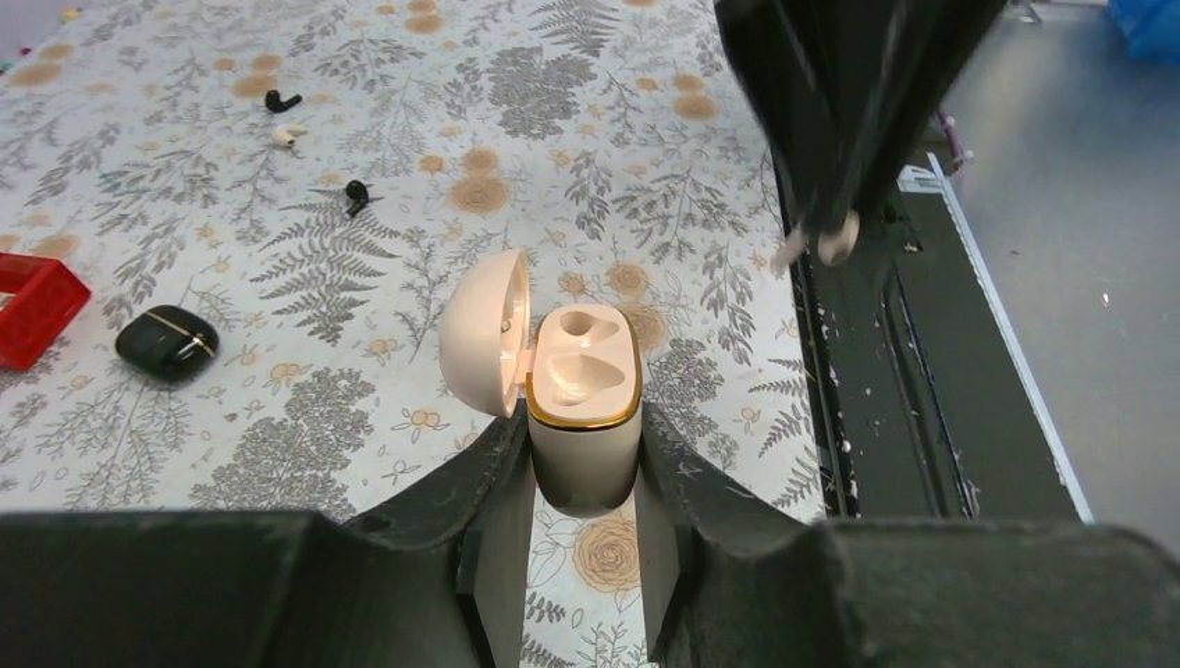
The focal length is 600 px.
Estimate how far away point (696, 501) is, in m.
0.085
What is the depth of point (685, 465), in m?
0.101
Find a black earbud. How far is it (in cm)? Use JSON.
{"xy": [276, 105], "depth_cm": 51.9}
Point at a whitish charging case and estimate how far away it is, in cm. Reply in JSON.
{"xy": [579, 372], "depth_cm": 12.2}
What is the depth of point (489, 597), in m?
0.077
